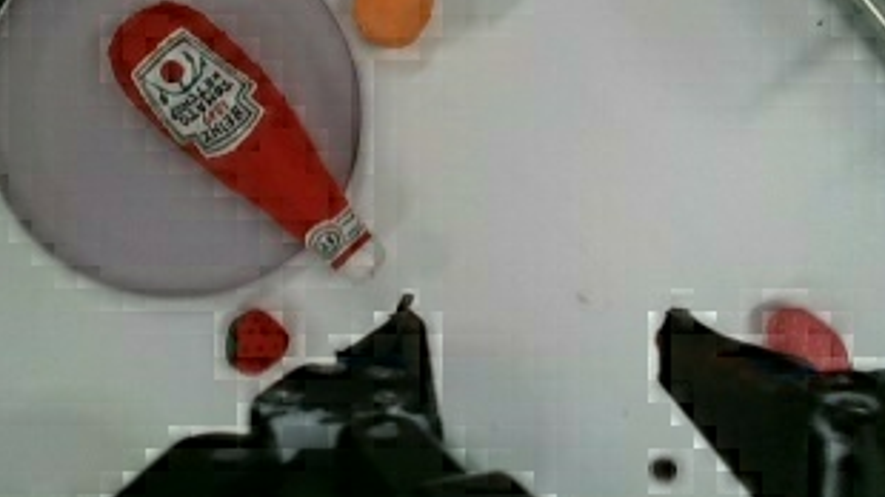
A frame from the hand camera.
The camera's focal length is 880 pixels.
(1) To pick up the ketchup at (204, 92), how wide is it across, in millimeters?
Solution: It's about 65mm across.
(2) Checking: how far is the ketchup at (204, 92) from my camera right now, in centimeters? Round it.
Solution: Roughly 54cm.
